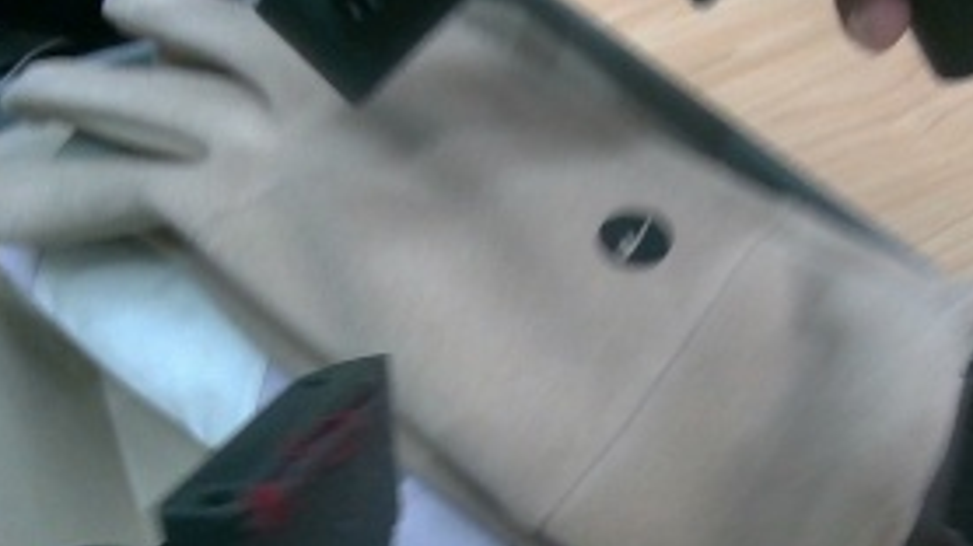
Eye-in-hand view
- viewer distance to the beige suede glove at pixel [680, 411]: 14 cm
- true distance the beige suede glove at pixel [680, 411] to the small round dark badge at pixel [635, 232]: 4 cm
